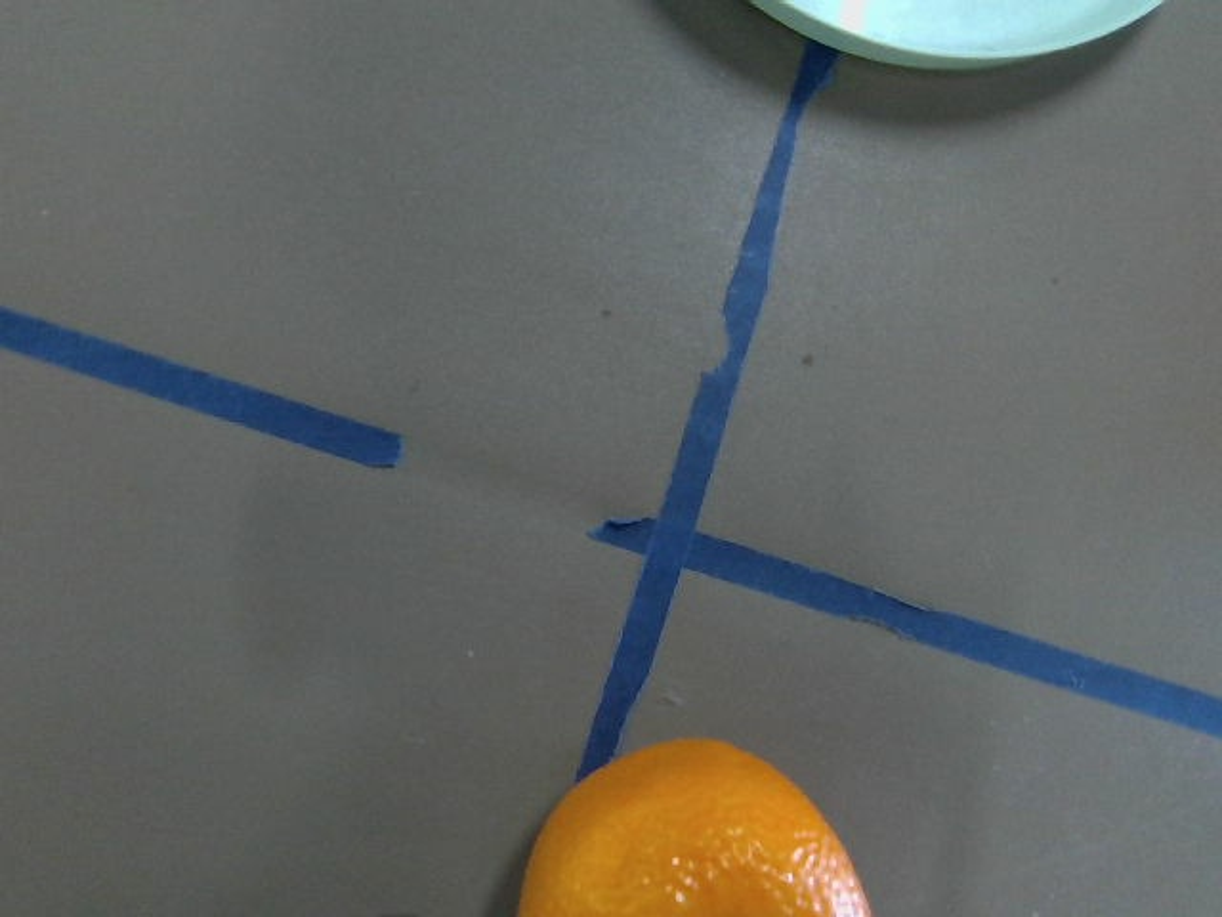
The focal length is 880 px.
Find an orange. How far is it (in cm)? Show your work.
Pixel: (690, 826)
Edge pixels: (543, 828), (831, 828)
Size in pixels = 831 − 543 = 288 px
Actual size ≈ 6.2 cm
Distance = focal length × actual size / size in pixels = 880 × 6.2 / 288 = 18.9 cm
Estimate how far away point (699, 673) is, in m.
0.221
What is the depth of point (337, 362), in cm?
22.2
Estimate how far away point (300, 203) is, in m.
0.226
